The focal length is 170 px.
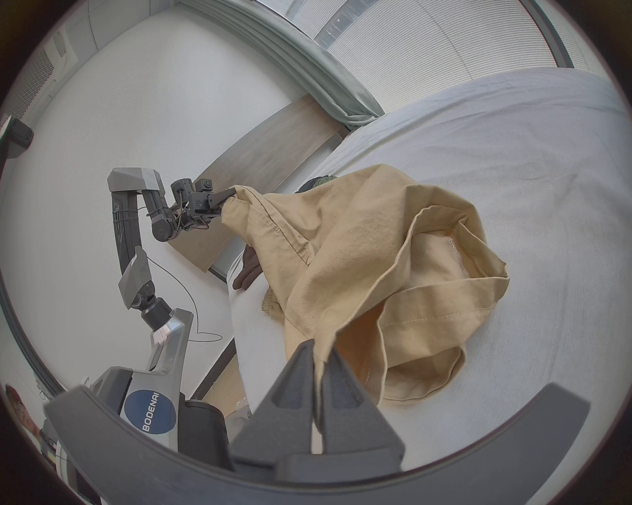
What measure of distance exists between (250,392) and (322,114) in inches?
62.00

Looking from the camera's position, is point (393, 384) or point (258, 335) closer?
point (393, 384)

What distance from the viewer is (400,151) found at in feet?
1.287

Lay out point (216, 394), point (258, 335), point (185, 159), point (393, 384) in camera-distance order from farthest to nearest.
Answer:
point (216, 394)
point (185, 159)
point (258, 335)
point (393, 384)

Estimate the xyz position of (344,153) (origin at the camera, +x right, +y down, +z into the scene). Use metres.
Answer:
(0.147, -0.523, 0.818)

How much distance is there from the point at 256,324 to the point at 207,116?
128.9 cm

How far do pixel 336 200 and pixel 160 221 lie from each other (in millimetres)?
404

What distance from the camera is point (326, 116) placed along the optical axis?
1.111 metres

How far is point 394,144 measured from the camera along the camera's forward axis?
45.3 cm

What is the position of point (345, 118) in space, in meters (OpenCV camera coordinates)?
(0.215, -0.991, 1.046)

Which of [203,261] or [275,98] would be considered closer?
[203,261]

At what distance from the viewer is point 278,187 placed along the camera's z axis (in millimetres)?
1067

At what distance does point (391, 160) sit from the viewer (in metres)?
0.392

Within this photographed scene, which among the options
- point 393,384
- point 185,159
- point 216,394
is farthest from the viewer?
point 216,394

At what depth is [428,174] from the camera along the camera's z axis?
25.5 cm

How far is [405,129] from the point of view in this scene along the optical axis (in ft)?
1.542

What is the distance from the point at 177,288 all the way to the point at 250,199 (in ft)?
3.331

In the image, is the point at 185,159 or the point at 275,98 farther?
the point at 275,98

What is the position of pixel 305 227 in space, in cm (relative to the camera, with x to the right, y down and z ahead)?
(-1.6, -3.9, 26.2)

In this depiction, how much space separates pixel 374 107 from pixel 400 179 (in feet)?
4.328

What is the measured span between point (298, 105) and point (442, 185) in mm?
1316

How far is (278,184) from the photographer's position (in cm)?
102.5

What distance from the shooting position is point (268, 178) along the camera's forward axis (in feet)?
3.258
